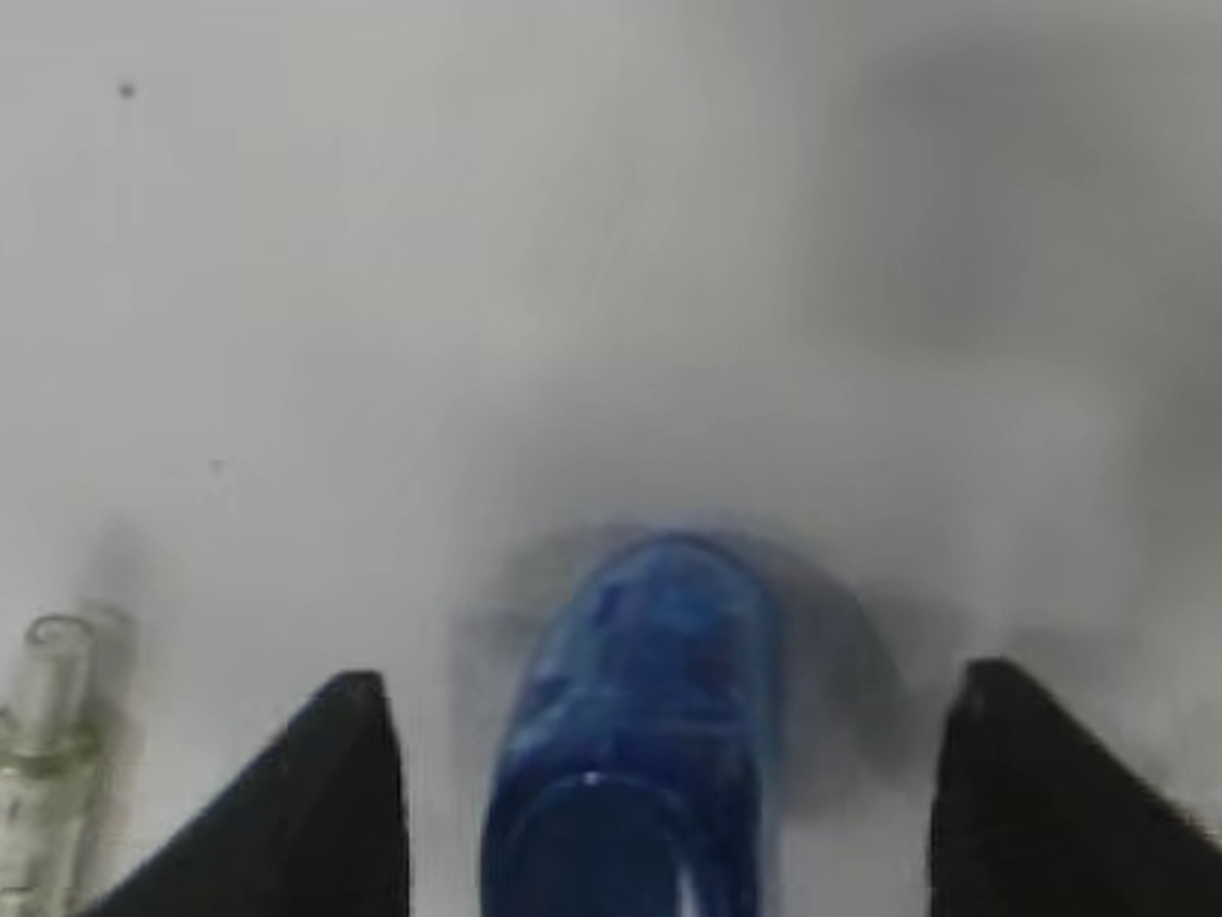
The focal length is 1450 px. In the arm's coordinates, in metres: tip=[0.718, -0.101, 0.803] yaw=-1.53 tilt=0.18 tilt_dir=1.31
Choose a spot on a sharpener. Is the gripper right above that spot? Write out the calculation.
Sharpener: at (633, 817)
Spot straight below the gripper: (661, 709)
Offset right in the image: about 0.002 m
Offset up in the image: about 0.008 m, ignoring height (the point only appears below the landing spot because of the viewpoint)
Image right, in the arm's axes = (cos(yaw), sin(yaw)) = (cos(-1.53), sin(-1.53)) = (0.041, -0.999)
Image up, in the arm's axes = (-sin(yaw), cos(yaw)) = (0.999, 0.041)
Move = offset right * image right + offset up * image up = 0.002 * (0.041, -0.999) + 0.008 * (0.999, 0.041) = (0.008, -0.002) m
Target = tip + move = (0.718, -0.101) + (0.008, -0.002) = (0.726, -0.103) m
Length of the move = sqrt(0.008^2 + (-0.002)^2) = 0.008 m
Lined up (within 0.02 m)? 0.008 < 0.02, so yes
